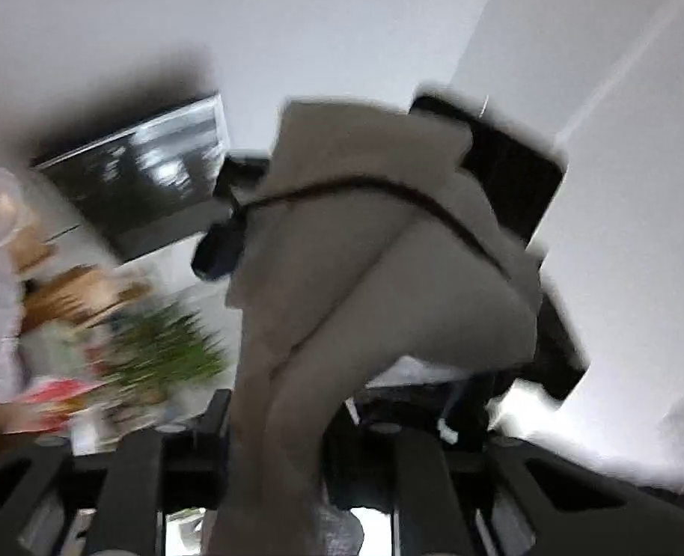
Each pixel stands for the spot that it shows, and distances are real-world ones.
The distance from the spot at pixel <174, 264> to the spot at pixel <563, 84> is 6.4 feet.
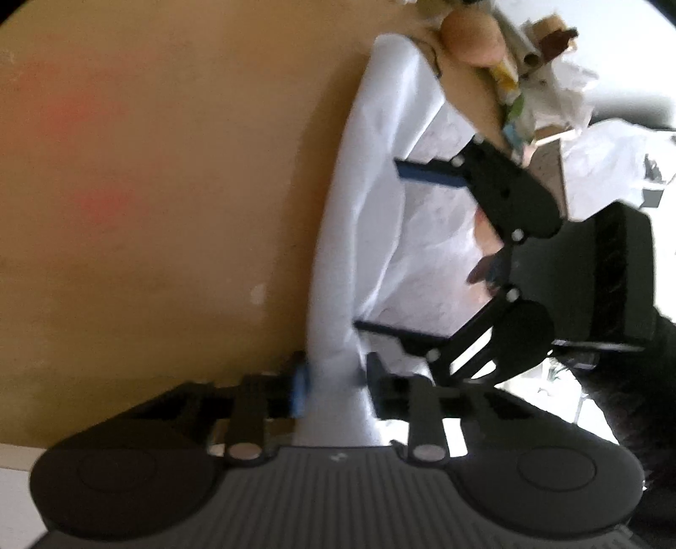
The distance from the spot at pixel <514, 83> to the spot at pixel <436, 301> is 1.1 feet.
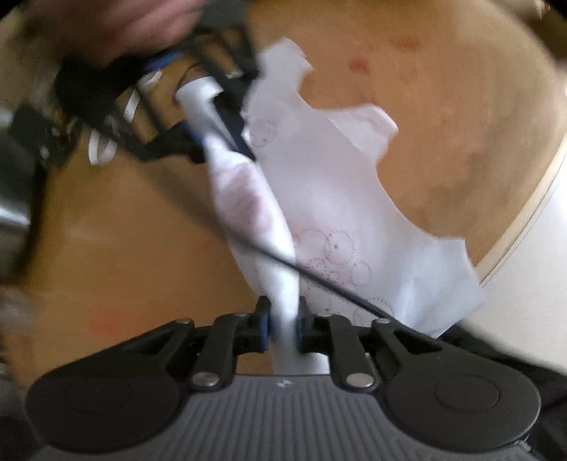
The distance from the spot at pixel <326, 78> to the spot at pixel <72, 166> is 1.3 feet.
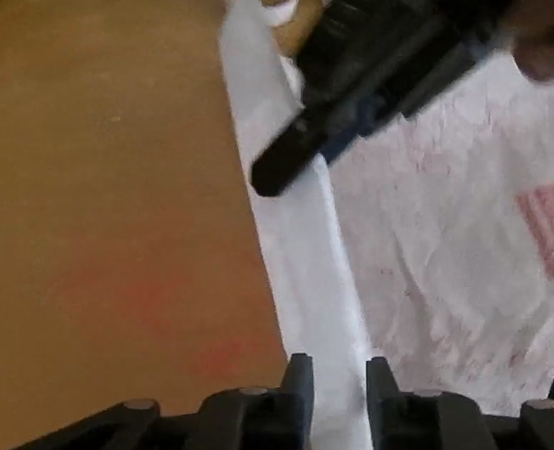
The distance from the spot at pixel <89, 83> to the spot at pixel <136, 193> is 0.3 feet.
